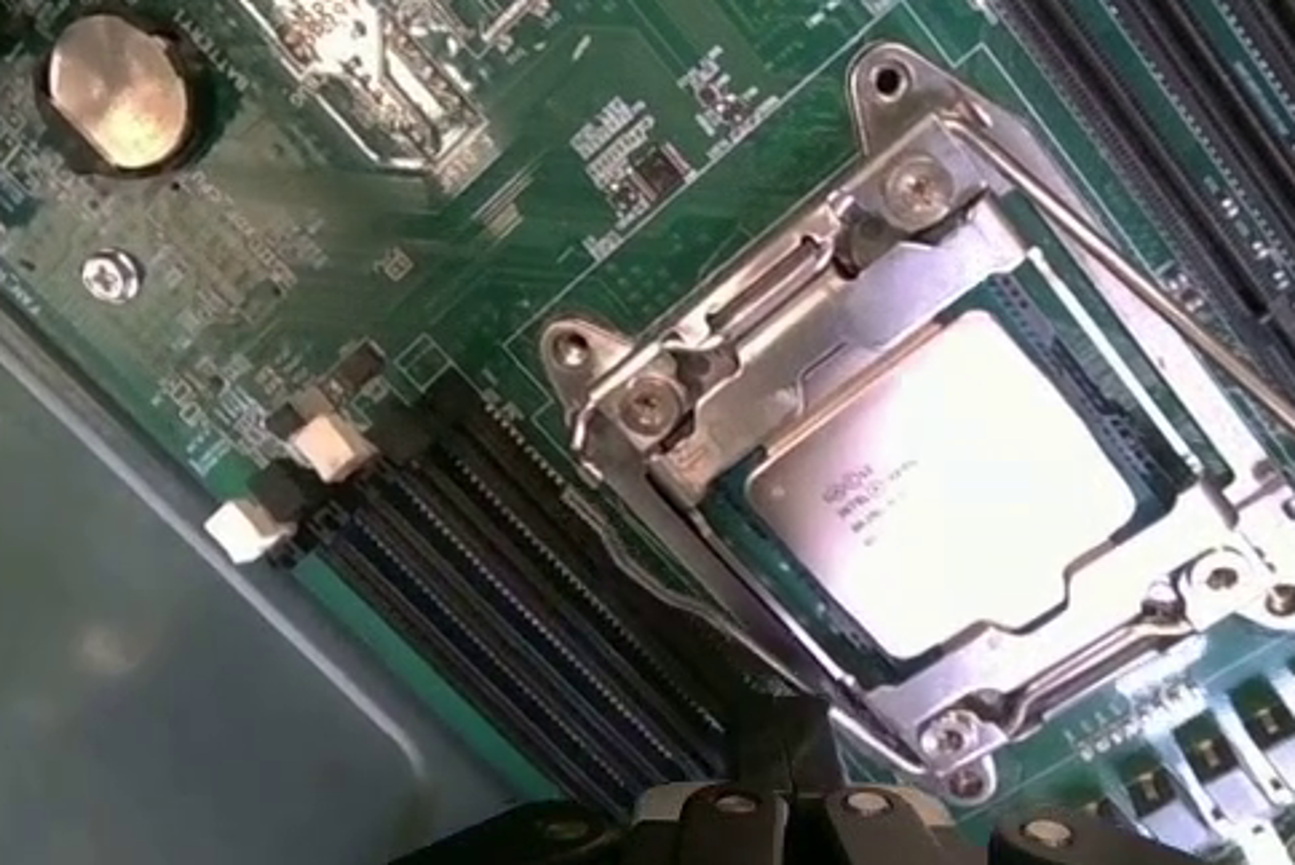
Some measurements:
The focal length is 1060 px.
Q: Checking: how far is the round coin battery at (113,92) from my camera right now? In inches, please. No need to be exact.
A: Maybe 6 inches.
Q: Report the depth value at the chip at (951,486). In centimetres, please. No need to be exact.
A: The camera is 14 centimetres from the chip at (951,486).
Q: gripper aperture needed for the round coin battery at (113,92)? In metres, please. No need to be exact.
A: Around 0.02 metres across.
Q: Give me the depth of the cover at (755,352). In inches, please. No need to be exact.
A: It's about 6 inches away.
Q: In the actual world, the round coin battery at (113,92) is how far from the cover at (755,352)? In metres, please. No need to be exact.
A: About 0.09 metres, straight-line.
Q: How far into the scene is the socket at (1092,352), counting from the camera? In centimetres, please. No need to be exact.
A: 14 centimetres.
